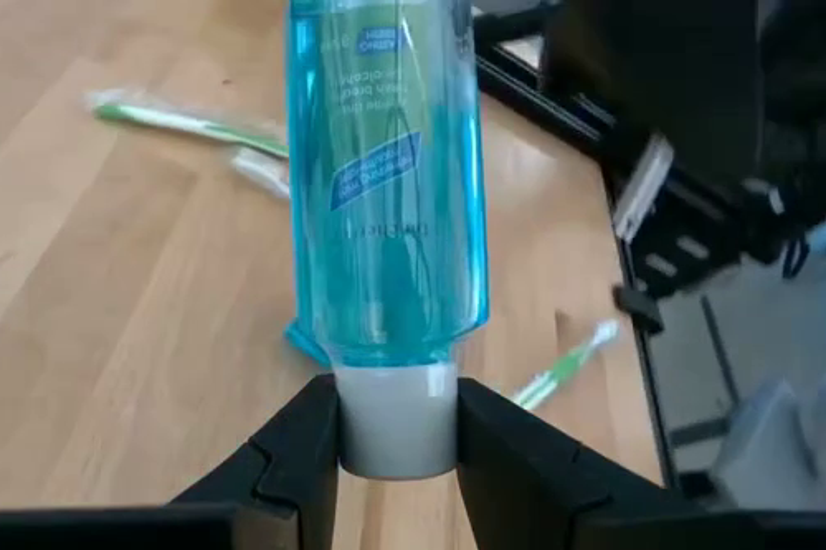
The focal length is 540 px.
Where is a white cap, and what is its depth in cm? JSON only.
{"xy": [398, 398], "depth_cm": 9.2}
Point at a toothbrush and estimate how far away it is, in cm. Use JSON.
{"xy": [557, 377], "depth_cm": 37.3}
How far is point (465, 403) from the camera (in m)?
0.095
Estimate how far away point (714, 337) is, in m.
2.263
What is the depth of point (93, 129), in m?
0.300
